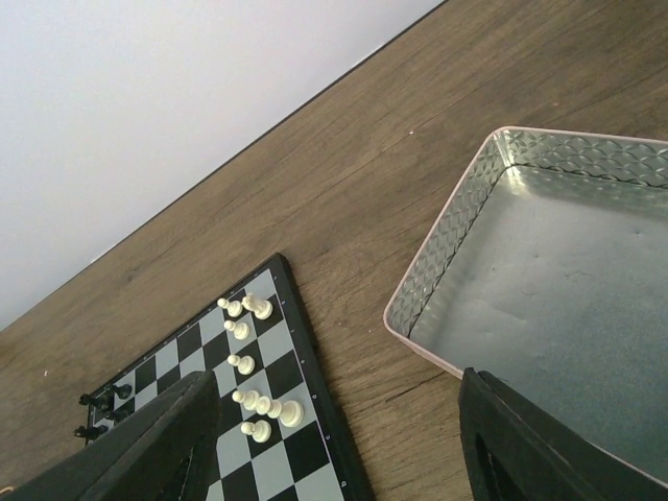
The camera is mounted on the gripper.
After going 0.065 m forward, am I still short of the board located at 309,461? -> Yes
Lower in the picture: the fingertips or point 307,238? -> The fingertips
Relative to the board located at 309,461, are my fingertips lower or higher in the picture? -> Higher
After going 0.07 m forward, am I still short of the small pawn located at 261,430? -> Yes
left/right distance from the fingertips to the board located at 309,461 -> Left: 0.02 m
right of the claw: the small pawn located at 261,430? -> No
